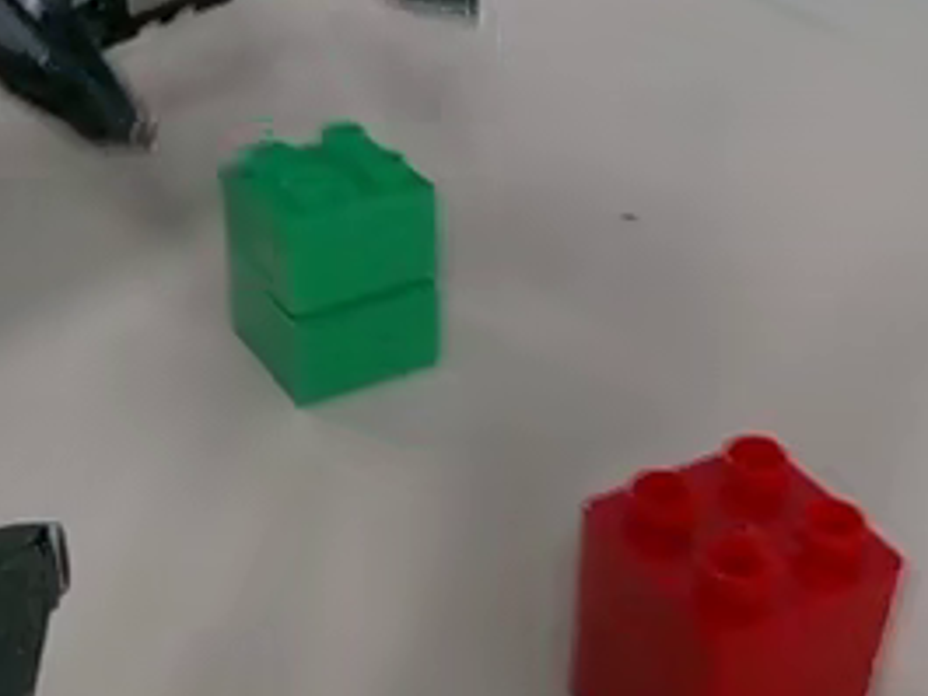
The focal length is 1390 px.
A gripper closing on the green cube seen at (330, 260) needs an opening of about 0.042 metres.
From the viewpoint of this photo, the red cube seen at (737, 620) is 0.168 metres away.
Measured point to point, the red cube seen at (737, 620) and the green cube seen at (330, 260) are 0.116 metres apart.
